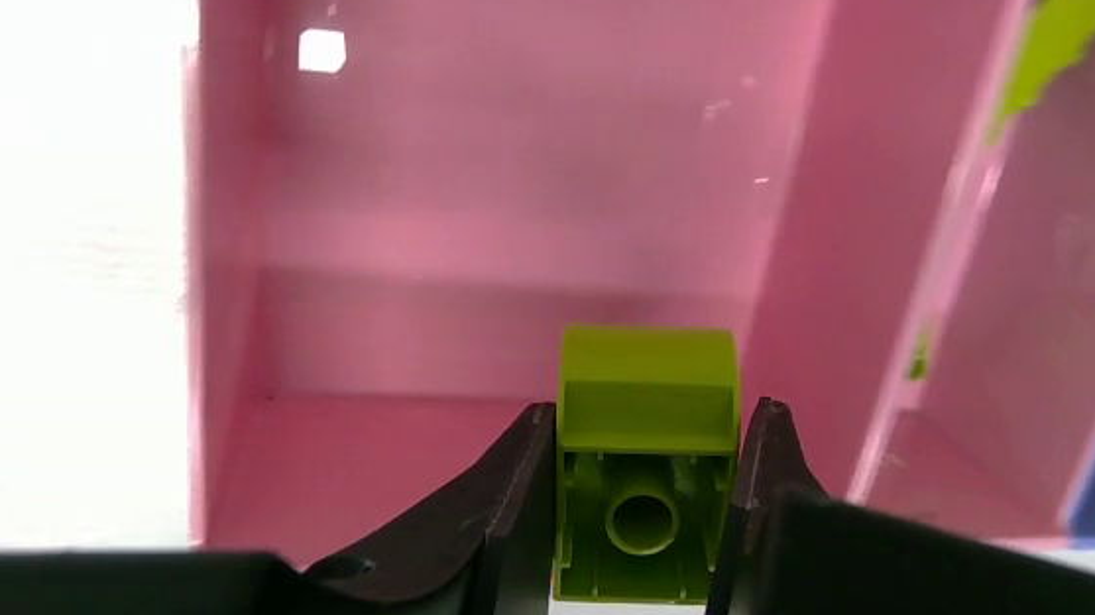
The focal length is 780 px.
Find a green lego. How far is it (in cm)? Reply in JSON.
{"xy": [647, 393], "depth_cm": 13.0}
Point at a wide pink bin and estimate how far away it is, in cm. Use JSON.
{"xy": [608, 93], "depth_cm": 20.5}
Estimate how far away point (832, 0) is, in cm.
21.2
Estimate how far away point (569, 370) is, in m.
0.131
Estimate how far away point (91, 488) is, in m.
0.210
